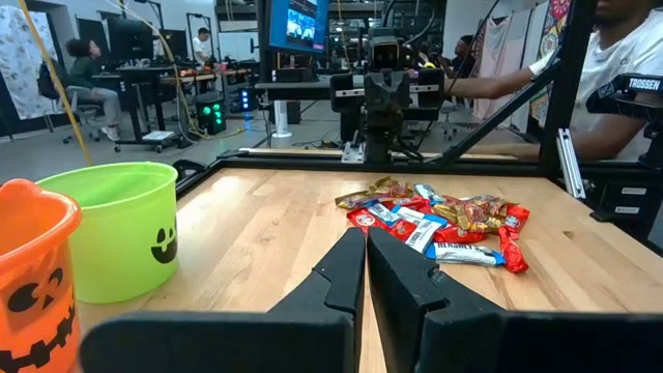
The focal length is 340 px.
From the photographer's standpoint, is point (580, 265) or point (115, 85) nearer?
point (580, 265)

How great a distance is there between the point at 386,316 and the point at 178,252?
42.3 cm

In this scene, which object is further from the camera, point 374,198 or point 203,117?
point 203,117

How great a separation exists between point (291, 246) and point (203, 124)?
459.4 centimetres

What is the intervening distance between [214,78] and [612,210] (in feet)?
15.90

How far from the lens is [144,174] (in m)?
0.42

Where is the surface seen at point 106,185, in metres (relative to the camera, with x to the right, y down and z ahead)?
(-0.284, -0.005, 0.415)

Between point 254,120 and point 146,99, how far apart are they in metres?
1.51

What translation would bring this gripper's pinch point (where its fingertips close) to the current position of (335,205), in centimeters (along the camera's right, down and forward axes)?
(-0.8, 0.9, 47.4)

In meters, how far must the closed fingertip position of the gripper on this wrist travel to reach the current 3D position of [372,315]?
0.25

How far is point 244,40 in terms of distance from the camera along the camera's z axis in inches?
208.39

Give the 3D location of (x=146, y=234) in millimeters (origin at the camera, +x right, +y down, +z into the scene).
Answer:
(-193, 46, 343)

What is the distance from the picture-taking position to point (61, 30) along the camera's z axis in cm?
470.4

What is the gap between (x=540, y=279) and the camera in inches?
15.10

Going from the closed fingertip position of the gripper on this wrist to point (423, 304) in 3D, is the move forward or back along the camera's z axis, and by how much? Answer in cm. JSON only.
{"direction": "back", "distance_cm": 4.9}

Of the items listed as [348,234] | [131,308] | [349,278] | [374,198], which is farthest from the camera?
[374,198]

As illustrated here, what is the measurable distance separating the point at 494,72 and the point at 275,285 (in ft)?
14.55

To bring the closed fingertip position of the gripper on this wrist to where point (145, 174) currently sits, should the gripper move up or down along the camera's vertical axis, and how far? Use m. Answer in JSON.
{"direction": "up", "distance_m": 0.038}

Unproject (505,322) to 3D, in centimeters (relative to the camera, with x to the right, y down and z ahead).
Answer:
(1.9, 1.4, 3.6)

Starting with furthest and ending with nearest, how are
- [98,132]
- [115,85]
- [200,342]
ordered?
[98,132] > [115,85] > [200,342]

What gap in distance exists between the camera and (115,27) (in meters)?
3.31

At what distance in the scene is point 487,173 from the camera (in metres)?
0.73

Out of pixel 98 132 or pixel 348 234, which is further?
pixel 98 132

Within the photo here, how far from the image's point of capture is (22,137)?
4.64 metres

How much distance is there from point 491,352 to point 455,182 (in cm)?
68.9

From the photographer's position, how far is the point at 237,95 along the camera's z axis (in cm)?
517.8

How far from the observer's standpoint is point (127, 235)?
328mm
